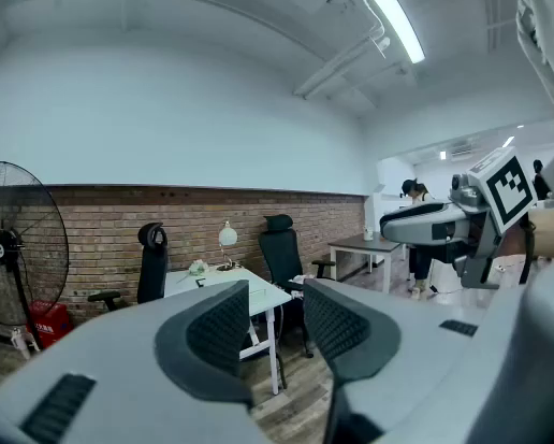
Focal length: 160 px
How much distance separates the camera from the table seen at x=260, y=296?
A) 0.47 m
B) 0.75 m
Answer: B) 0.75 m
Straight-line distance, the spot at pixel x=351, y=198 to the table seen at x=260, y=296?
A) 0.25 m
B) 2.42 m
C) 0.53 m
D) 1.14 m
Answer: B) 2.42 m
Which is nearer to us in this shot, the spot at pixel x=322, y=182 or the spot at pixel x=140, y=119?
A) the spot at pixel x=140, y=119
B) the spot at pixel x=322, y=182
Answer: A) the spot at pixel x=140, y=119
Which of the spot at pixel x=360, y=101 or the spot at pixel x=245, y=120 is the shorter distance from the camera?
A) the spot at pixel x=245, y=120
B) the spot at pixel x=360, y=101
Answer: A) the spot at pixel x=245, y=120
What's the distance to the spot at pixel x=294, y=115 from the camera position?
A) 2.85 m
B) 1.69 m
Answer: B) 1.69 m
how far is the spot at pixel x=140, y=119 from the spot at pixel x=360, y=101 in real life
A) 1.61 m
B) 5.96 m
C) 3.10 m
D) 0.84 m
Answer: C) 3.10 m
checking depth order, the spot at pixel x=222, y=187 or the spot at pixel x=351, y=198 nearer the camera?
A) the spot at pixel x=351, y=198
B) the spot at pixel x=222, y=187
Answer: B) the spot at pixel x=222, y=187
